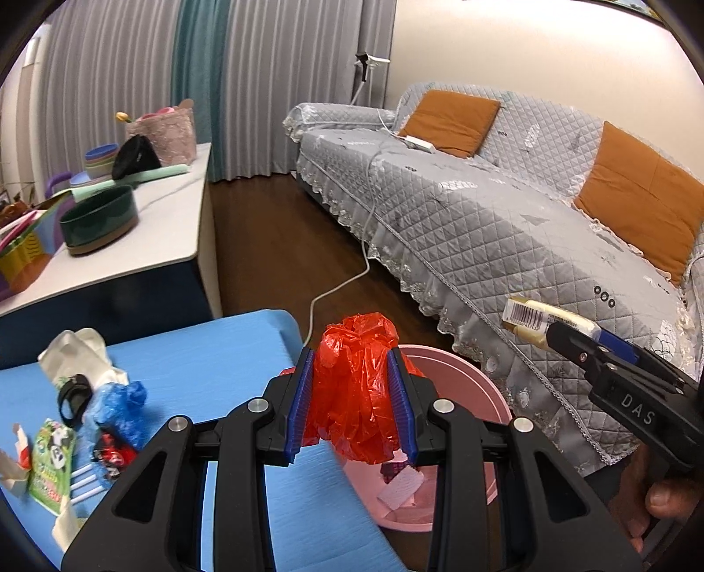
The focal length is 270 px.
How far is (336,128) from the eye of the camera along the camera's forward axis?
145.6 cm

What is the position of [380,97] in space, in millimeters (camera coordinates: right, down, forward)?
(240, -1601, 1873)

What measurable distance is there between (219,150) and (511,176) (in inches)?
74.05

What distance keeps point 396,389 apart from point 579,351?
0.12 m

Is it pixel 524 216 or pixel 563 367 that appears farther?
pixel 524 216

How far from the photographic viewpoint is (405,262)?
0.78m

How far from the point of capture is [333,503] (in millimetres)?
171

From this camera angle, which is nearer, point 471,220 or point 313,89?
point 471,220

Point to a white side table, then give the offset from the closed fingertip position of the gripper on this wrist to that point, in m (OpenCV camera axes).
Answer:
(131,246), offset (-0.290, -0.088, 0.136)

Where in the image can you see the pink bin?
(466, 387)

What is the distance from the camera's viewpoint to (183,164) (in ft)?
1.81

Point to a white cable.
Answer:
[360,275]

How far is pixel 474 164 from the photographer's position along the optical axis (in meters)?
0.94

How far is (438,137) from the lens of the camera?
1.14 meters

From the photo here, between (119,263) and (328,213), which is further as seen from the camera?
(328,213)

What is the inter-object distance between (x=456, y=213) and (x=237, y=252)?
2.850ft

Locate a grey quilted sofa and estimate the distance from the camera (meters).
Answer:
[505,219], 0.469 meters

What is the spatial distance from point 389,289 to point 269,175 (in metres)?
1.58

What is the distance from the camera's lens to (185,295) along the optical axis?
282 millimetres

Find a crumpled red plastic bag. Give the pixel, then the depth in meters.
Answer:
(356, 387), 0.106 meters

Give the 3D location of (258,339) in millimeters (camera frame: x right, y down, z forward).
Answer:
(-113, 63, 309)

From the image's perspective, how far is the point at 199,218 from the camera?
1.118 ft

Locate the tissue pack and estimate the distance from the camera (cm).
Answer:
(541, 320), 15.1 cm
